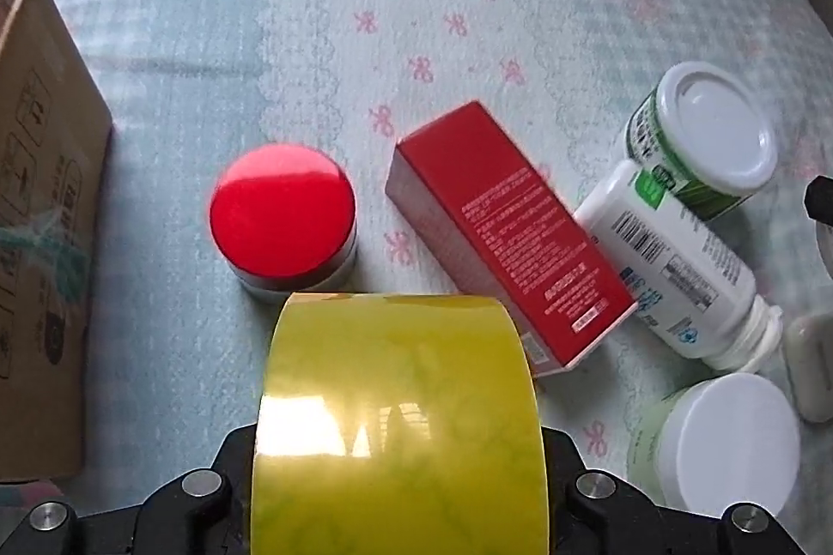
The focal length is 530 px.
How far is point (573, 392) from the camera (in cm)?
20.7
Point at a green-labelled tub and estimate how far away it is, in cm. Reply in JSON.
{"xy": [710, 148], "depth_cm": 19.7}
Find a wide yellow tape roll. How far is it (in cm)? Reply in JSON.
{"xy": [401, 551], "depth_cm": 6.4}
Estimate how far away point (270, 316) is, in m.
0.206
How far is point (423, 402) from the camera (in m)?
0.077
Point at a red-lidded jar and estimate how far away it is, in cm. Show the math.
Pixel: (282, 221)
Edge pixels: (213, 242), (355, 199)
Apparent size = √((355 − 213)² + (242 − 199)²) = 148 px
True size ≈ 5.1 cm
Depth = focal length × true size / apparent size = 530 × 5.1 / 148 = 18.3 cm
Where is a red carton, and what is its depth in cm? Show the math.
Pixel: (513, 251)
Edge pixels: (418, 130), (592, 349)
Apparent size = √((592 − 418)² + (349 − 130)²) = 280 px
True size ≈ 10.2 cm
Depth = focal length × true size / apparent size = 530 × 10.2 / 280 = 19.3 cm
